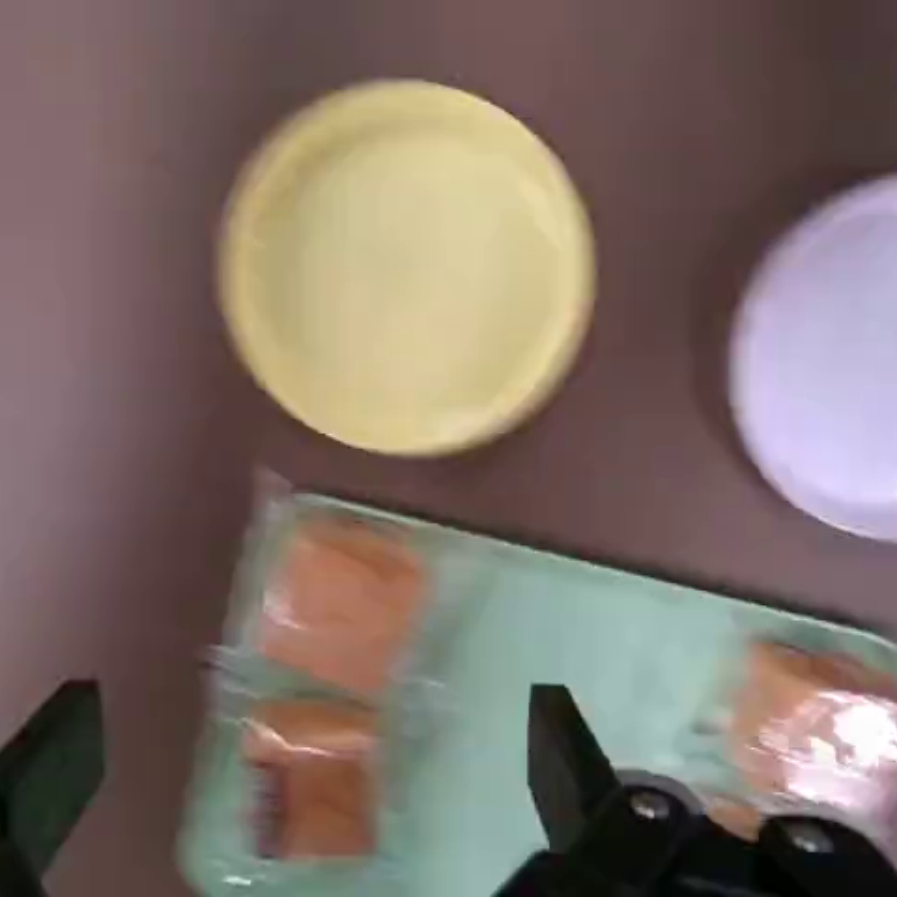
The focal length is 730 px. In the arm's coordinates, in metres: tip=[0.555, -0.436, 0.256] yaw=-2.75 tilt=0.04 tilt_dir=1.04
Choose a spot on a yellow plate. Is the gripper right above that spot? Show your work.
Yellow plate: pixel (402, 262)
Spot straight below the gripper: (366, 479)
Offset right in the image ≈ 0.021 m
Offset up in the image ≈ 0.118 m
Image right, in the arm's axes = (cos(yaw), sin(yaw)) = (cos(-2.75), sin(-2.75)) = (-0.924, -0.382)
Image up, in the arm's axes = (-sin(yaw), cos(yaw)) = (0.382, -0.924)
Move = offset right * image right + offset up * image up = 0.021 * (-0.924, -0.382) + 0.118 * (0.382, -0.924) = (0.026, -0.117) m
Goal = tip + move = (0.555, -0.436) + (0.026, -0.117) = (0.581, -0.553) m
Length of the move = sqrt(0.026^2 + (-0.117)^2) = 0.120 m
Lined up (within 0.02 m)? 0.120 >= 0.02, so no
